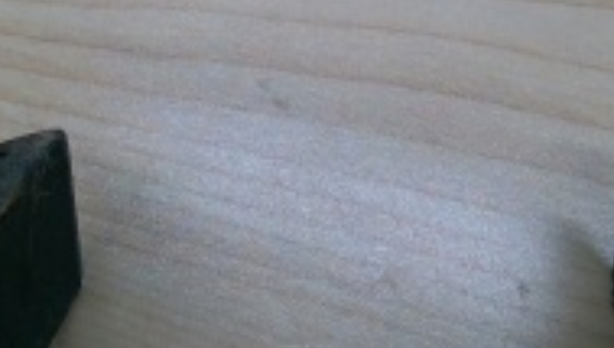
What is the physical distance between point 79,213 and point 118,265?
0.036 ft

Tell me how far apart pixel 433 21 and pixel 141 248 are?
0.204 ft

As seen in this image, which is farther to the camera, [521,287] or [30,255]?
[521,287]

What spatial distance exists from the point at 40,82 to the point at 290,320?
0.186 feet

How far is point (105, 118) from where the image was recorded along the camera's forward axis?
0.11 m

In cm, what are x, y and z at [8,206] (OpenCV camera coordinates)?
(-3.0, 0.3, 7.1)

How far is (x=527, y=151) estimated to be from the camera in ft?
0.37

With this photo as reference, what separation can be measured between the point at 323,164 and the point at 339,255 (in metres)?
0.01

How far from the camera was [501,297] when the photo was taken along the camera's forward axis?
0.333 ft

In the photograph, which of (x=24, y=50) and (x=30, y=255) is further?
(x=24, y=50)

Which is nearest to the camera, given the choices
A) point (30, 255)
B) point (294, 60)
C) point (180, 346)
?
point (30, 255)

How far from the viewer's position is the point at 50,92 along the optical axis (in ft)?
0.37

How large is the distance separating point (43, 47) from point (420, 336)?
77mm

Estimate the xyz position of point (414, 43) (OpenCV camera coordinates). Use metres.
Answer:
(0.018, -0.022, 0.120)

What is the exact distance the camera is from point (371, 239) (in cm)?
10.5

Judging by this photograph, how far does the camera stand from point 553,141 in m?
0.11

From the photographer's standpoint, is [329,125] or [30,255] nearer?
[30,255]

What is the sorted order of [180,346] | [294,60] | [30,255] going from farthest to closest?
[294,60], [180,346], [30,255]

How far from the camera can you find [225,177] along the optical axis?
108 mm

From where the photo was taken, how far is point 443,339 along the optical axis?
0.324 feet

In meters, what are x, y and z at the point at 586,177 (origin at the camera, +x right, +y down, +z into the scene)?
(0.043, 0.000, 0.110)

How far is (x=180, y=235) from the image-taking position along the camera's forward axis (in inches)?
4.10
